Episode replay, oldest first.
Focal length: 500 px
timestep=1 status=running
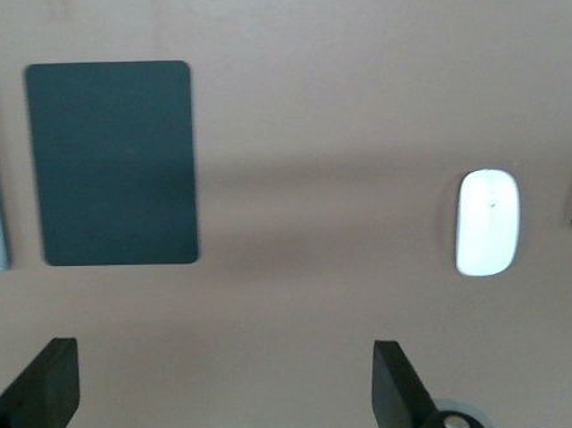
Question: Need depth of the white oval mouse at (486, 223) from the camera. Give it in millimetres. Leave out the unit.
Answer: 498

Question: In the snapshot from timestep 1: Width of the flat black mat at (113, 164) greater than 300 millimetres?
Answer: No

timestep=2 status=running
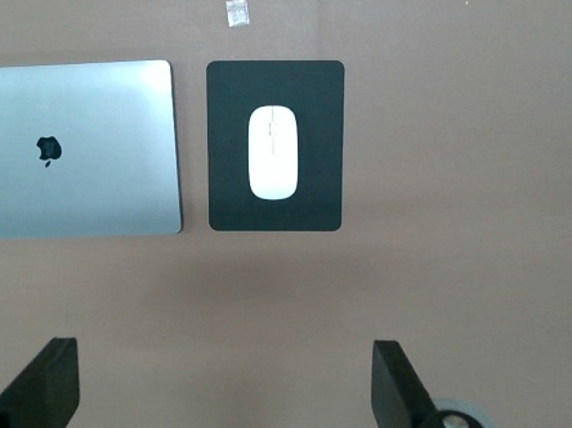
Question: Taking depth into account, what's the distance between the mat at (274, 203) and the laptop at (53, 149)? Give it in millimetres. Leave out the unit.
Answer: 278

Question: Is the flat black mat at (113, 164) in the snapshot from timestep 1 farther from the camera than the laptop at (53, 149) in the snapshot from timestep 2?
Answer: No

